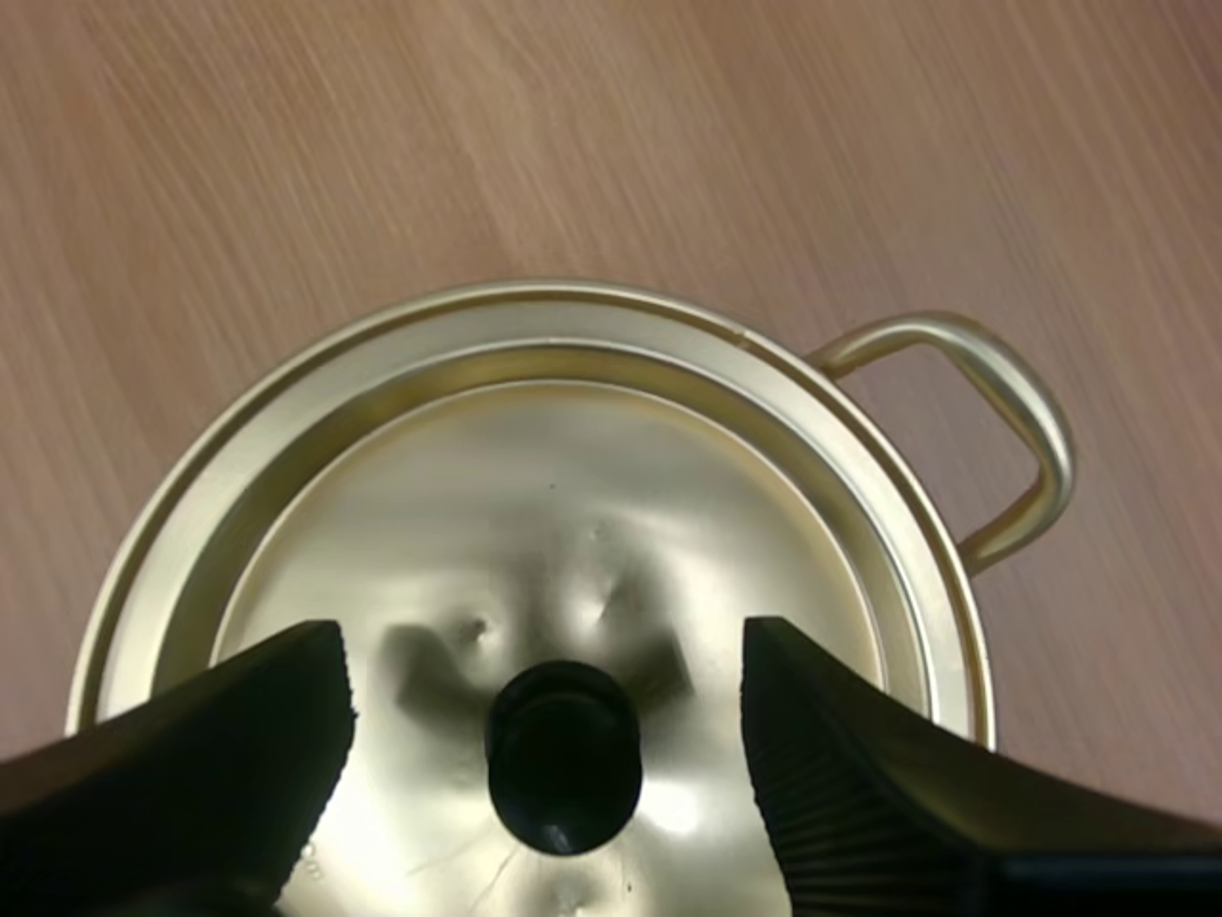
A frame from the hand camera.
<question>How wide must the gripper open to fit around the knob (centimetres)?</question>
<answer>2.4 centimetres</answer>
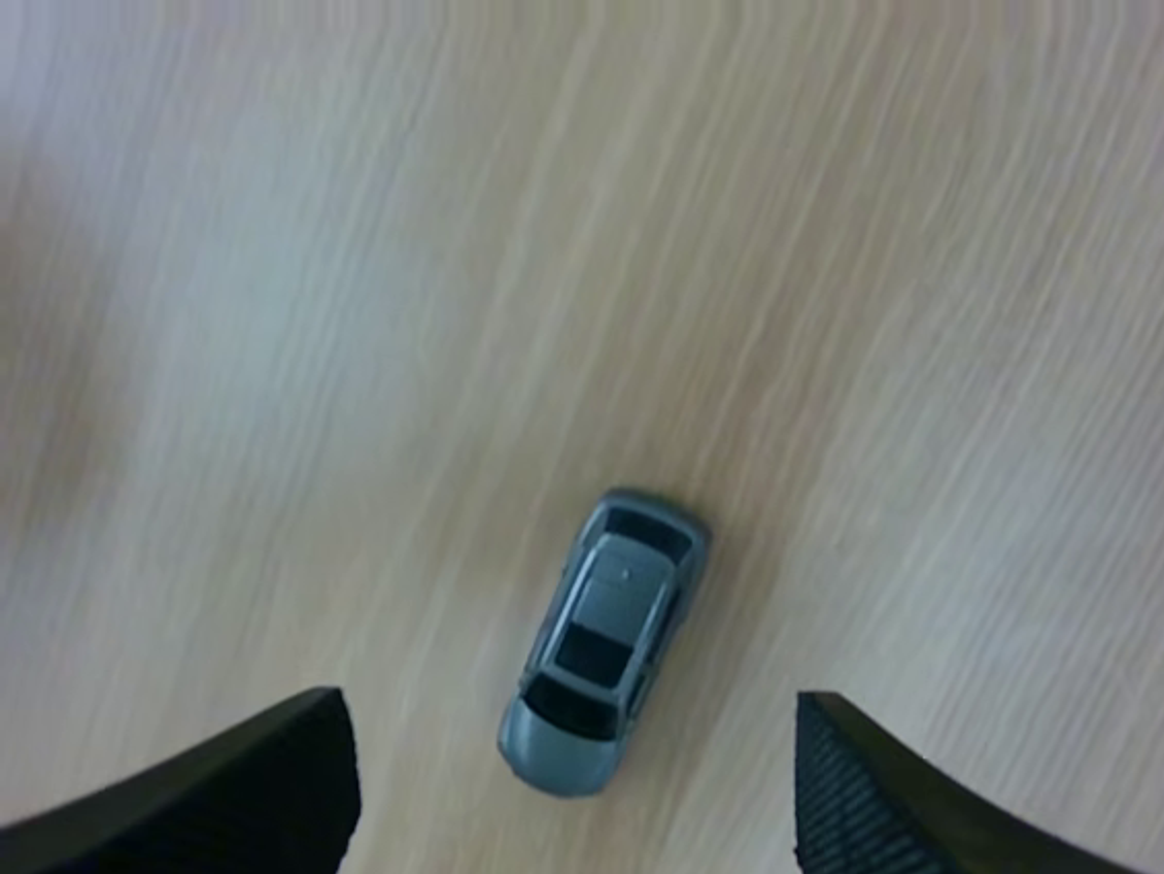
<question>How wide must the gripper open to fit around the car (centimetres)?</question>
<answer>2.5 centimetres</answer>
